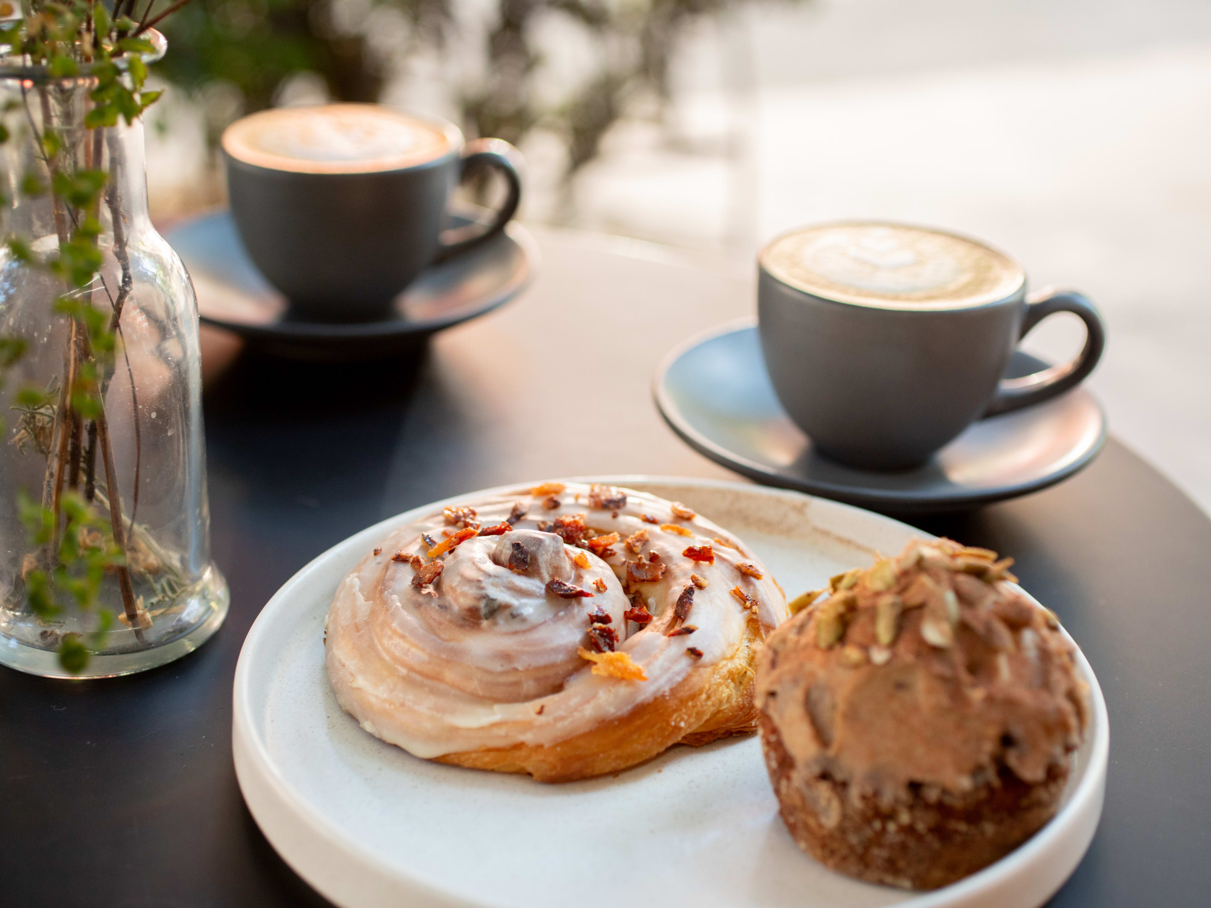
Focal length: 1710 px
* **lens-to-muffin at pixel 919,716 distance:** 15.0 inches
* **bigger (the gray saucer at pixel 784,454 or the cinnamon roll at pixel 553,631):** the gray saucer
* **breadth of the muffin at pixel 919,716:** 2.9 inches
* **est. distance the cinnamon roll at pixel 553,631 to the muffin at pixel 919,716:** 3.8 inches
* **grip width for the gray ceramic coffee cup at pixel 901,338:** 3.1 inches
* **point-to-point distance the cappuccino foam at pixel 892,266–the gray ceramic coffee cup at pixel 901,338:** 1.6 inches
